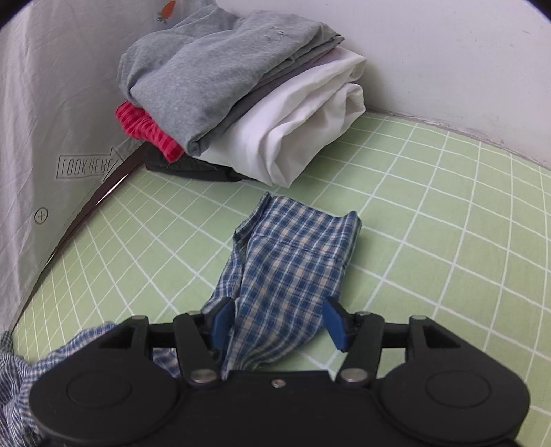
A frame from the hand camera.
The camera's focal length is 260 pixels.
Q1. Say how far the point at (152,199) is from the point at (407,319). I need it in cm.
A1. 35.0 cm.

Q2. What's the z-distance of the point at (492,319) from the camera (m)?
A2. 0.127 m.

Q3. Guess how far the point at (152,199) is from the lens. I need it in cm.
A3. 33.9 cm.

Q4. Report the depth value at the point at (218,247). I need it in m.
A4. 0.238 m.

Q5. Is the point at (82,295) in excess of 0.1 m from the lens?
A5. Yes.

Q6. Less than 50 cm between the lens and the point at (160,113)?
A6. Yes.

